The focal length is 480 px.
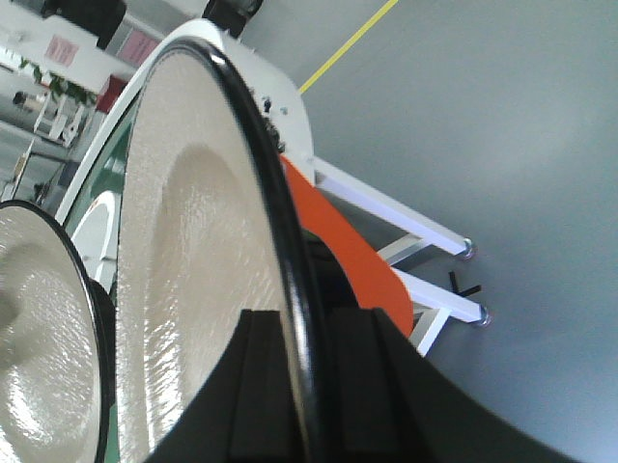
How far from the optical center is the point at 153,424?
22.2 cm

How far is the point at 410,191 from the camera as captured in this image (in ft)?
5.21

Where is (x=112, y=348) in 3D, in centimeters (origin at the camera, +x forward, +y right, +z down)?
(28.3, -11.6, 7.9)

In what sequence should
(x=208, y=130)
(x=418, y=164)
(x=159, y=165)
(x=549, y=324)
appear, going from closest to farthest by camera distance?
(x=208, y=130) → (x=159, y=165) → (x=549, y=324) → (x=418, y=164)

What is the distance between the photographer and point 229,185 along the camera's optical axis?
0.17 meters

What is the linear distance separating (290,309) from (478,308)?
4.131 feet

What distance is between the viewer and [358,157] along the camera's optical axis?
186.3 centimetres

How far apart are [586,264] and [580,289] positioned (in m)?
0.06

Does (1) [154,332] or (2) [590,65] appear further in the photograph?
(2) [590,65]

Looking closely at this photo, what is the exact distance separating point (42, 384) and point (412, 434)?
35.5 cm

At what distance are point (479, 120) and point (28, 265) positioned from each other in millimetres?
1359

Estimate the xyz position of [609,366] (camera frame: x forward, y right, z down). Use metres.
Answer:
(0.984, 0.620, 0.313)

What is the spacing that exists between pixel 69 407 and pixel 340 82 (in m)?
1.98

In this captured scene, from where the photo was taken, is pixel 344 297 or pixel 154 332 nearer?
pixel 344 297

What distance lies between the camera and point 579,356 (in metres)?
1.04

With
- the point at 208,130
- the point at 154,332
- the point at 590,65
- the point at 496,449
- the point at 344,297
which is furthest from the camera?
the point at 590,65

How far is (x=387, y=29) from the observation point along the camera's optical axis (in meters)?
1.97

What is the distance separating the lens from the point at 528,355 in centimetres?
112.2

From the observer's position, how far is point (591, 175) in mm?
1140

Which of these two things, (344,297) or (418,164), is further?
(418,164)

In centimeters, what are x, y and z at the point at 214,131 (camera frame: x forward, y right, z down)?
(15.8, -3.1, -2.8)

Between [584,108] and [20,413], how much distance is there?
1312 mm

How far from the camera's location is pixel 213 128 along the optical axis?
6.19 inches
